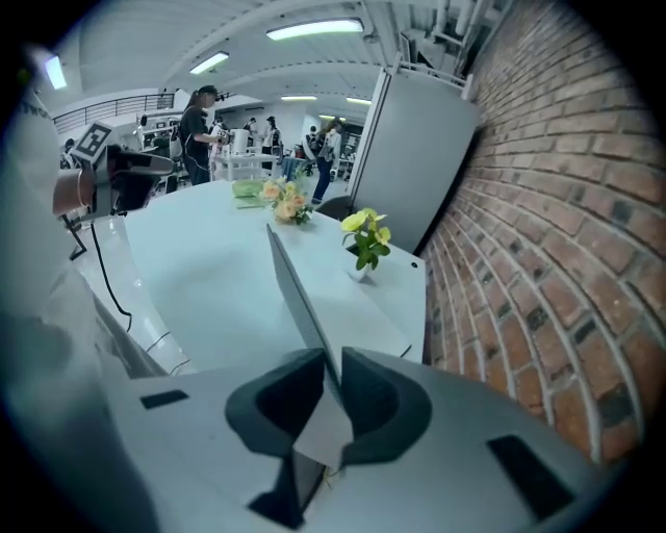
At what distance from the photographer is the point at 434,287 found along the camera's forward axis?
24.98 inches

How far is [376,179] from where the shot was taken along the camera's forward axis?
0.813m

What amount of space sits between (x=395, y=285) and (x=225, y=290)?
1.285 ft

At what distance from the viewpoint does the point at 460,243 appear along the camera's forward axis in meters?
0.545

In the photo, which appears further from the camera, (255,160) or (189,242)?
(255,160)

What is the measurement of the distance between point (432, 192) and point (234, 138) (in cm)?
217.2

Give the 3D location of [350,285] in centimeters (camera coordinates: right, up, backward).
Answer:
(3.6, -3.8, -35.4)

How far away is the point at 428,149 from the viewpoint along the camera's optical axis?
2.024 feet

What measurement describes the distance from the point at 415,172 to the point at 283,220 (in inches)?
28.86

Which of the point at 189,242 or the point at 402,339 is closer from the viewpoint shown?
the point at 402,339

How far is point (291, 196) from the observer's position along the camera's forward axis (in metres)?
0.433

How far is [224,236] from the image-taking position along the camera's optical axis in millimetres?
388

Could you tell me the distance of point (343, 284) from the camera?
353 mm

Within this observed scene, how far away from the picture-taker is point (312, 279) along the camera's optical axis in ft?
1.131

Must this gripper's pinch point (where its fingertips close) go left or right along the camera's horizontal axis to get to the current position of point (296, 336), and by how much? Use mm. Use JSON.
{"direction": "left", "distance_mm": 55}

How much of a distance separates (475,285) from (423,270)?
0.172 metres

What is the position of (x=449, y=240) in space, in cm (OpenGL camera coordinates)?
(55.4, 13.5, -65.3)

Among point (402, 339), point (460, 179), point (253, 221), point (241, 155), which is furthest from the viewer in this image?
point (241, 155)

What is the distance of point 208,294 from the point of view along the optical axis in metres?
0.251

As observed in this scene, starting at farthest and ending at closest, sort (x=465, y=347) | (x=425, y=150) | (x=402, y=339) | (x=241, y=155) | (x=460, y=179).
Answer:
(x=241, y=155), (x=460, y=179), (x=425, y=150), (x=465, y=347), (x=402, y=339)

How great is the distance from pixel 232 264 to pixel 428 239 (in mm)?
1082

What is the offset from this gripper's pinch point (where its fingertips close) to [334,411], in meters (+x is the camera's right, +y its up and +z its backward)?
(0.008, -0.134, -0.058)

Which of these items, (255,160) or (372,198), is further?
(255,160)

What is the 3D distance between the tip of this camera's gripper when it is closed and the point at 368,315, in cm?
21.3

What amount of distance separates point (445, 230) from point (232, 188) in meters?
1.029

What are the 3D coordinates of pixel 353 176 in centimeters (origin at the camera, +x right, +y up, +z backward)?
(11.3, 54.8, -84.8)

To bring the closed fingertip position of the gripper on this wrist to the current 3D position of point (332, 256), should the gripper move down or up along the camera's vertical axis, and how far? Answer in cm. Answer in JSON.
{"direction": "up", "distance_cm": 8.7}
